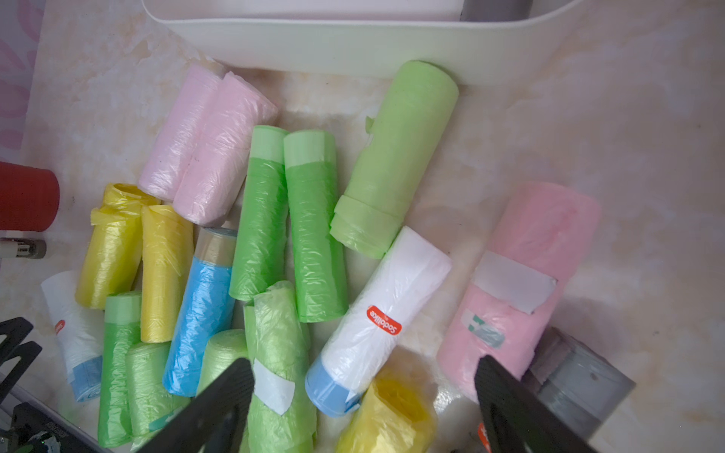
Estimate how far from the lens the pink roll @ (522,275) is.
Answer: The z-distance from the camera to the pink roll @ (522,275) is 0.150 meters.
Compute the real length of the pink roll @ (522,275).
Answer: The object referred to as the pink roll @ (522,275) is roughly 0.129 meters long.
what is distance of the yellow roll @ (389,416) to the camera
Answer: In camera coordinates, the yellow roll @ (389,416) has a depth of 0.176 meters.
